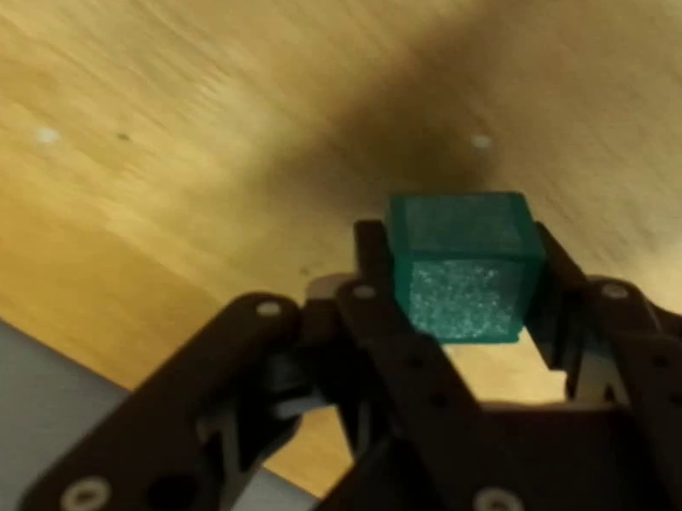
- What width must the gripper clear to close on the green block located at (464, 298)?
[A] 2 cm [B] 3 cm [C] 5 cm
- [B]
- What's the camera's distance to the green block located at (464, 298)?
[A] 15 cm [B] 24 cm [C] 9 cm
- [A]
